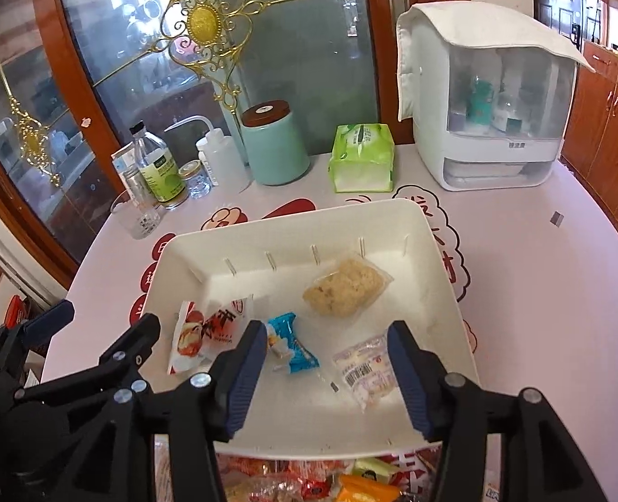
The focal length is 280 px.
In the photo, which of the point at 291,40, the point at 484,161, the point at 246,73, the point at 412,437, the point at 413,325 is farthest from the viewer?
the point at 246,73

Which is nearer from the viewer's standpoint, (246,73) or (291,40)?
(291,40)

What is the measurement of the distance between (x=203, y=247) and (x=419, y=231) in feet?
0.862

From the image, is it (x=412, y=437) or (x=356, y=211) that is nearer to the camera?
(x=412, y=437)

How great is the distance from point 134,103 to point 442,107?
23.24 inches

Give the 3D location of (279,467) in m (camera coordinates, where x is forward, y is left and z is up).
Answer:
(0.195, 0.031, -0.196)

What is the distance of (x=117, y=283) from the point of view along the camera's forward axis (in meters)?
0.429

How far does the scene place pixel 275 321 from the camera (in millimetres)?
299

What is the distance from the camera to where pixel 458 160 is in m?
0.336

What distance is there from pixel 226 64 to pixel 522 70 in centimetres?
49.4

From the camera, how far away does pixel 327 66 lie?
1.433 feet

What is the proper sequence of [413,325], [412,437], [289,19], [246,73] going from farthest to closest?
1. [246,73]
2. [289,19]
3. [413,325]
4. [412,437]

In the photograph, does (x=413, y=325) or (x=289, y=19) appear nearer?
(x=413, y=325)

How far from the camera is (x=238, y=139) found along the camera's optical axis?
52.3cm

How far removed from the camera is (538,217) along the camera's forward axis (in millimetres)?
329

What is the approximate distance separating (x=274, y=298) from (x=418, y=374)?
0.274 m

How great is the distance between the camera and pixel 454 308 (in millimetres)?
197

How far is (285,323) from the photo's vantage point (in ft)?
0.961

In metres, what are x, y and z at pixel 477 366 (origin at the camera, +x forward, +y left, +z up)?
(0.233, -0.175, -0.122)

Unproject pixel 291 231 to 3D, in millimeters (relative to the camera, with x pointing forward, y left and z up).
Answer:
(319, 20, 22)

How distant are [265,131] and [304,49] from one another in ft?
0.604

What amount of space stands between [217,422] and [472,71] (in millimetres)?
409

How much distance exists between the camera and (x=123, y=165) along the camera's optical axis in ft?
1.692
